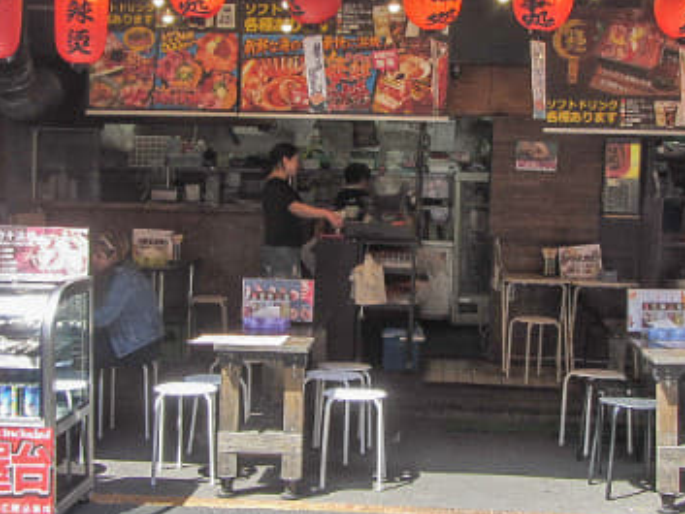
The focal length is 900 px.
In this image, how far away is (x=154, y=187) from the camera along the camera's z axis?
10.3m

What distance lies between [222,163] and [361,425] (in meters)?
4.41

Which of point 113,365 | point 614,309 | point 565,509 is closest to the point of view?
point 565,509

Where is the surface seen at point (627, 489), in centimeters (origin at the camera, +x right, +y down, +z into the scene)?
(212, 173, 672)

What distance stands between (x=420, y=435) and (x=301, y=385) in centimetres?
204

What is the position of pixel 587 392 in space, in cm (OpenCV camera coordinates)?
(214, 119, 789)

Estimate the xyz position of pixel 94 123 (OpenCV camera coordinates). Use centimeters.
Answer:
(-274, -148, 996)

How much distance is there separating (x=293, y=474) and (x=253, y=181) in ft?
16.1

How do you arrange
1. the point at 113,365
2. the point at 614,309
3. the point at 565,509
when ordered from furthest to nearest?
the point at 614,309, the point at 113,365, the point at 565,509

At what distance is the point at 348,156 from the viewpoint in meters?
11.0

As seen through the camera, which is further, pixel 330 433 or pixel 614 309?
pixel 614 309

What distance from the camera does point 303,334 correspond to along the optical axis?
7170mm

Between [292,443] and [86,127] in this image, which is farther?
[86,127]

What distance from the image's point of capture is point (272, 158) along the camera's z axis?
9730 mm

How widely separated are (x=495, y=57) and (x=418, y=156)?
1412 millimetres

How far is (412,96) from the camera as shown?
832 centimetres

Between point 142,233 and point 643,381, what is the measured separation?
480 cm

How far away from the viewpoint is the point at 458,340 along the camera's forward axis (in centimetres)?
1057

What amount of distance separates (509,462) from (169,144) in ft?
17.8

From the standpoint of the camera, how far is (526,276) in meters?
9.14

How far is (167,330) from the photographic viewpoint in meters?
9.26

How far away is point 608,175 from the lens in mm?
9379

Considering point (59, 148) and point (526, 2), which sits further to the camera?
point (59, 148)
